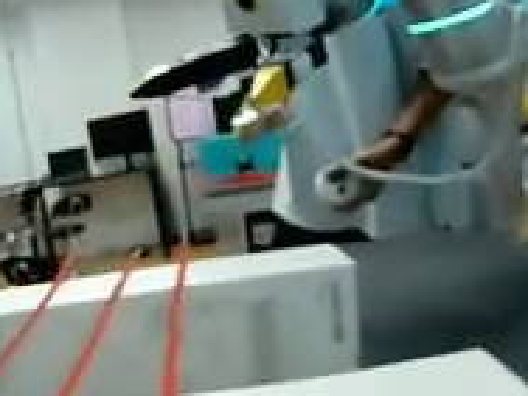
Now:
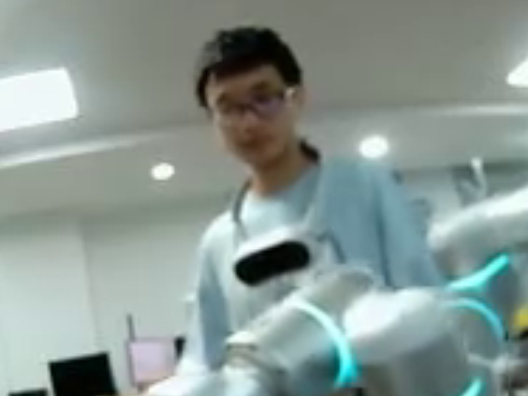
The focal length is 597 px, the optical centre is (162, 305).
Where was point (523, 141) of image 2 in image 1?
out of view
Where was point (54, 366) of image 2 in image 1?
[93, 125]
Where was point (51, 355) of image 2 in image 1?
[90, 115]
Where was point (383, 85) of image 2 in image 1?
out of view
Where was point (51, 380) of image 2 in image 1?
[90, 138]
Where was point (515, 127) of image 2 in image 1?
out of view
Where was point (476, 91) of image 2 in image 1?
out of view
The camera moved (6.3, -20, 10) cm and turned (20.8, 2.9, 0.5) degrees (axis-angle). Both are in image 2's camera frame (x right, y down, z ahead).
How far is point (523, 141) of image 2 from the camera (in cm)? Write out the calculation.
Same point in image 1: out of view, so can't triangulate
Depth ≈ 461.1 cm
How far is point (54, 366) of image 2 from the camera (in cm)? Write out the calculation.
Same point in image 1: (93, 125)
Lens distortion: too large to triangulate
Depth ≈ 469.5 cm
